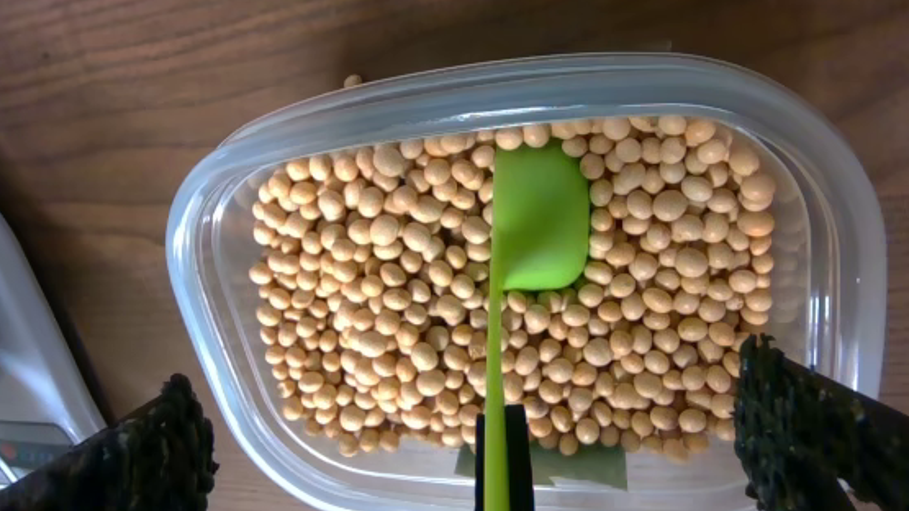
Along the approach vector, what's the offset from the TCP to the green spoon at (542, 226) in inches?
1.9 inches forward.

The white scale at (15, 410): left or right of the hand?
That's left.

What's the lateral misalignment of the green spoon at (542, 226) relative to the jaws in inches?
It's 0.9 inches right.

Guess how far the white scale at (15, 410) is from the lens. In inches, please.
Maybe 10.6 inches.

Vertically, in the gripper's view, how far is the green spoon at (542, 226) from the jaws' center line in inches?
Looks like 0.6 inches up.

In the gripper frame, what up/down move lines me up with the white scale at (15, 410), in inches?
It's 5.1 inches down in the gripper's frame.

